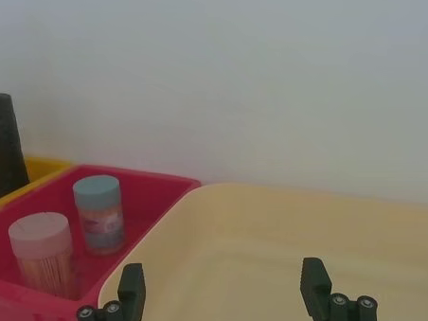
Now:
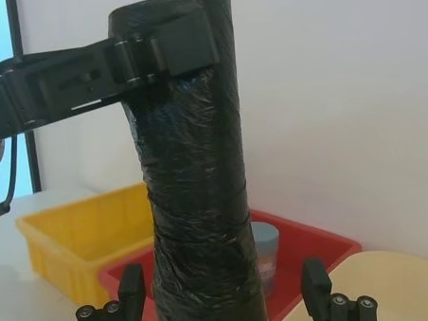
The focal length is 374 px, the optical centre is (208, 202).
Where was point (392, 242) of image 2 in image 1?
[224, 173]
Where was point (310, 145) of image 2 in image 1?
[135, 90]
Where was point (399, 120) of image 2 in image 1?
[209, 56]
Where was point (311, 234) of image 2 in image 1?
[152, 179]
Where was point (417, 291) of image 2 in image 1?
[248, 212]
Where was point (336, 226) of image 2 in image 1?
[175, 168]
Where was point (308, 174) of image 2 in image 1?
[139, 121]
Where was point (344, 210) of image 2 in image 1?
[178, 151]
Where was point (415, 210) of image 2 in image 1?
[237, 140]
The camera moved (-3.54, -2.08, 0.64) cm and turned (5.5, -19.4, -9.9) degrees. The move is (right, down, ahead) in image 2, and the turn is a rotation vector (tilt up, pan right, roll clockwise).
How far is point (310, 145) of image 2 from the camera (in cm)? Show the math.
Same point in image 1: (135, 90)
Lens distortion: small
Without the rotation = (135, 90) rotated by (-5.5, 19.4, 9.9) degrees = (279, 129)
Shift in x = 279 - 310 = -31 px
Pixels from centre = 279 - 208 = 71 px
Depth = (focal length * move right - pixels from centre * move ahead) / shift = (374 * (-3.54) - 71 * 0.64) / (-31) = (-1323.96 - 45.44) / (-31) = -1369.4 / (-31) = 44.2 cm
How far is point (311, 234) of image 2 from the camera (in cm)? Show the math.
Same point in image 1: (152, 179)
Lens distortion: small
Without the rotation = (152, 179) rotated by (-5.5, 19.4, 9.9) degrees = (281, 217)
Shift in x = 281 - 311 = -30 px
Pixels from centre = 281 - 208 = 73 px
Depth = (focal length * move right - pixels from centre * move ahead) / shift = (374 * (-3.54) - 73 * 0.64) / (-30) = (-1323.96 - 46.72) / (-30) = -1370.68 / (-30) = 45.7 cm
